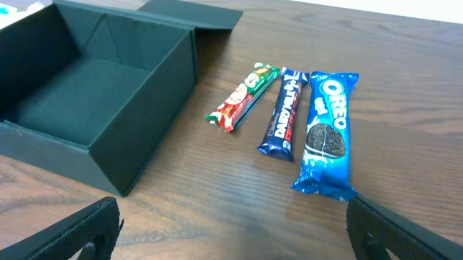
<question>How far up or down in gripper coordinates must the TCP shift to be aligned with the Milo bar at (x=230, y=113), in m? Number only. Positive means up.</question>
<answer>-0.022</answer>
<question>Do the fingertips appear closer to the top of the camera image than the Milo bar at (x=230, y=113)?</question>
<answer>no</answer>
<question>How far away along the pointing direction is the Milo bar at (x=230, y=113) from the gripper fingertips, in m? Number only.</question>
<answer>0.175</answer>
